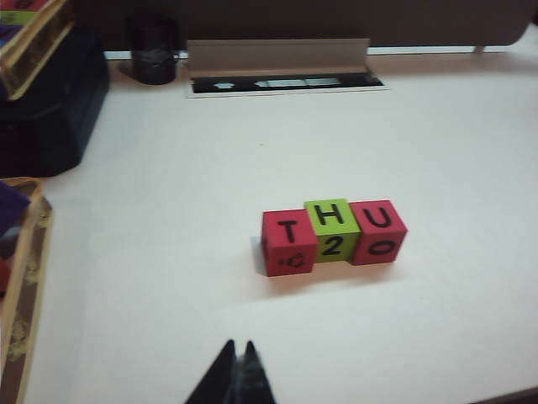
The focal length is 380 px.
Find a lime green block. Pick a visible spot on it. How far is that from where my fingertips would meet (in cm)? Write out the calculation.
Where the fingertips would meet: pixel (238, 356), depth ≈ 9.5 cm
Lime green block: pixel (337, 229), depth ≈ 40.5 cm
Ahead = object depth - fingertip depth = 40.5 - 9.5 = 31.0 cm
Right of the fingertips ≈ 7.4 cm
Down from the fingertips ≈ -1.0 cm
Distance = √(ahead² + right² + down²) = √(31.0² + 7.4² + (-1.0)²) = 31.9 cm
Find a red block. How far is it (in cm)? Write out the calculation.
Pixel: (288, 236)
Edge pixels: (286, 210), (292, 273)
Apparent size = √((292 - 286)² + (273 - 210)²) = 63 px
Physical size ≈ 6.8 cm
Depth = focal length · physical size / apparent size = 380 · 6.8 / 63 = 41.0 cm
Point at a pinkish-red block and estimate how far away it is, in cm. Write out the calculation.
Pixel: (383, 231)
Edge pixels: (378, 200), (378, 263)
Apparent size = 263 - 200 = 63 px
Physical size ≈ 7.1 cm
Depth = focal length · physical size / apparent size = 380 · 7.1 / 63 = 42.8 cm
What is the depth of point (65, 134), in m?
0.477
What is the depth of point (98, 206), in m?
0.467
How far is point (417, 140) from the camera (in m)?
0.631
